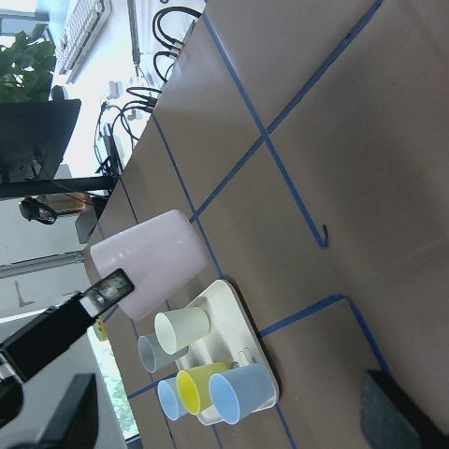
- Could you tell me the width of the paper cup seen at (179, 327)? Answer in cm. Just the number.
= 6.6
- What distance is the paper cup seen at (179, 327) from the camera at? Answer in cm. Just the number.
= 78.0
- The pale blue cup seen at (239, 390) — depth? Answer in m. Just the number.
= 0.646
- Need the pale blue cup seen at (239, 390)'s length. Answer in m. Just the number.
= 0.101
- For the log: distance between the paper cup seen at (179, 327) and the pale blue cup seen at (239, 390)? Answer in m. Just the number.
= 0.175
